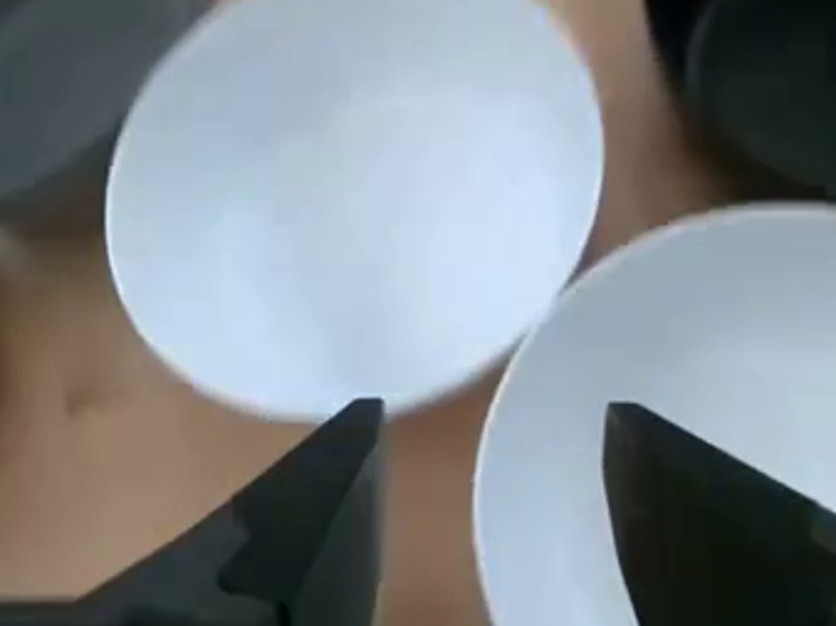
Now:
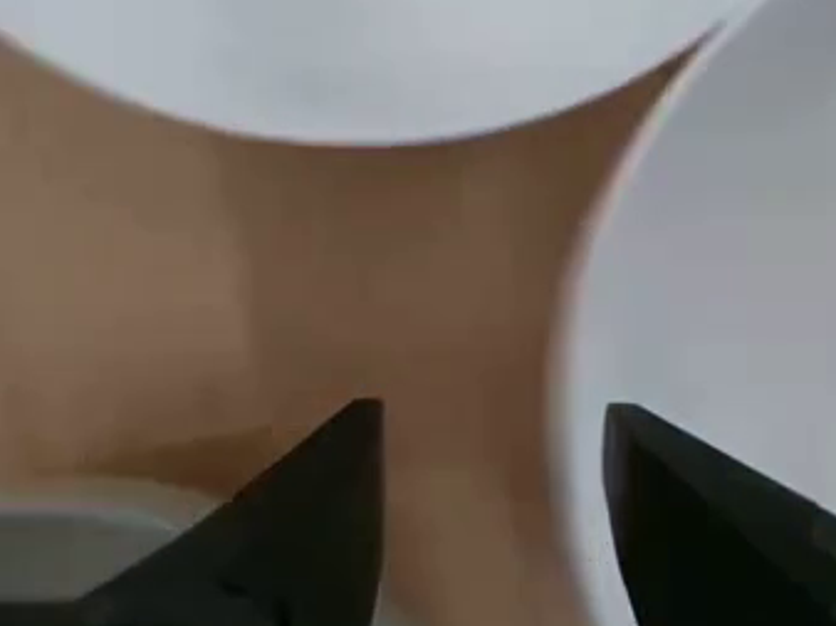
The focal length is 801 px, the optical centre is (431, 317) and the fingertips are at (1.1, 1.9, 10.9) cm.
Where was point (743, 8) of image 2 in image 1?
[547, 309]
